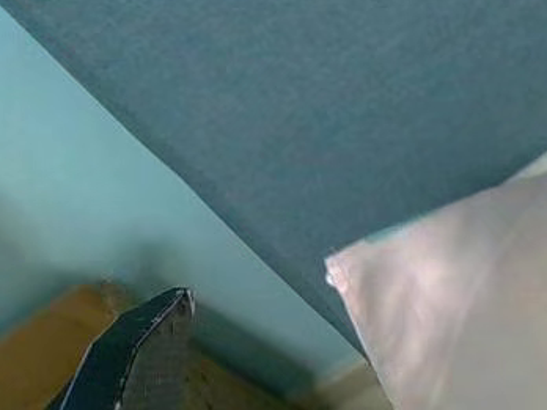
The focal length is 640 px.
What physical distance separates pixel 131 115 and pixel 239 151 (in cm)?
5.7

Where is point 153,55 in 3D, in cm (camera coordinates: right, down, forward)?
(-5.0, -6.3, 27.6)

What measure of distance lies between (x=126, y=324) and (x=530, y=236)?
0.552 feet

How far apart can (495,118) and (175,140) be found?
18.5 cm

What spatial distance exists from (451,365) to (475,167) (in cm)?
20.5

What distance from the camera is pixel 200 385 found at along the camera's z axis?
594 mm

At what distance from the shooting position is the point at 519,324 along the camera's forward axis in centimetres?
19.8

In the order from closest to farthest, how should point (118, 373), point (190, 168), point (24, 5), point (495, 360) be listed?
point (118, 373), point (495, 360), point (24, 5), point (190, 168)

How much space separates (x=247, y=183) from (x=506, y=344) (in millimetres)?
176

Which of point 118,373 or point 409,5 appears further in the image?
point 409,5

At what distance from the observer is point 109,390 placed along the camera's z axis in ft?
0.261

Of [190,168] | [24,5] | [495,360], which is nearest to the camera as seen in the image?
[495,360]

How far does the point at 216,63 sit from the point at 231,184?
72 mm

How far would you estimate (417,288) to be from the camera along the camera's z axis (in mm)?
238

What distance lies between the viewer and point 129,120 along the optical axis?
11.63 inches

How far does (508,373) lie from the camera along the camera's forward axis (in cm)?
19.0

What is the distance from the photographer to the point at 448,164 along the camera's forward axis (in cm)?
37.5

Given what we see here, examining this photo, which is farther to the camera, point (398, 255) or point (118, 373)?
point (398, 255)

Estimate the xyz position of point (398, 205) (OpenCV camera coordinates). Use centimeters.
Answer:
(7.6, 0.0, 38.4)

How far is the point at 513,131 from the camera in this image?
0.376 meters

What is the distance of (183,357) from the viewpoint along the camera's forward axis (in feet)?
0.351

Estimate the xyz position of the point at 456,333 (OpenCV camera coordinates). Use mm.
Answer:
(62, 44, 212)

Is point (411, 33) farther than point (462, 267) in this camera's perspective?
Yes
